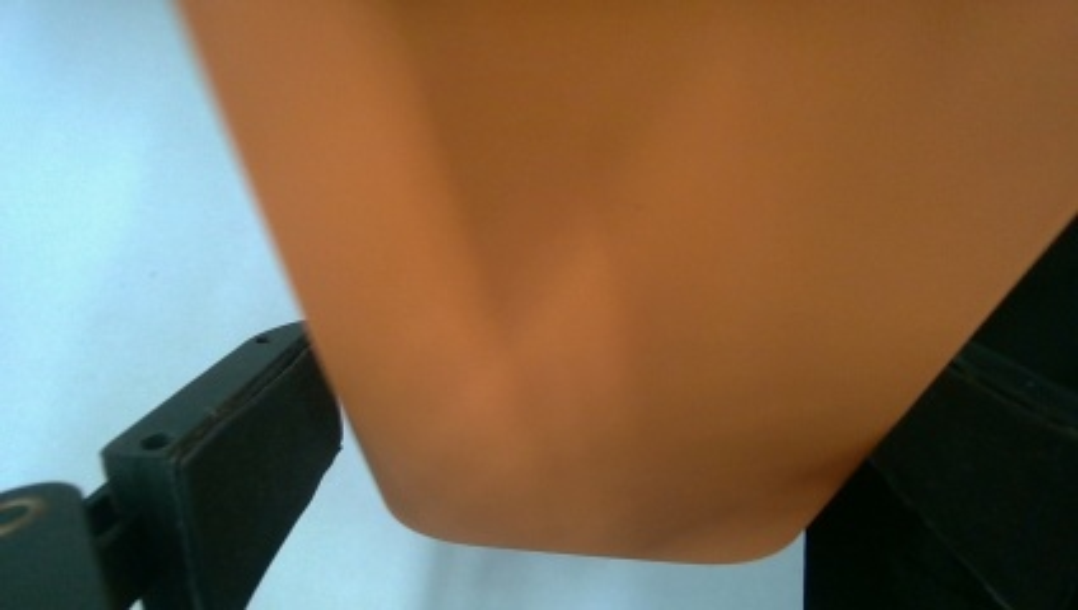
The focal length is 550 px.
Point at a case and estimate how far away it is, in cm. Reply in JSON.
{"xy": [636, 255], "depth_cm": 5.2}
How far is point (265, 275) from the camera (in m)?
0.17
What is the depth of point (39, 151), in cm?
18.1
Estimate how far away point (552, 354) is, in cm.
6.3
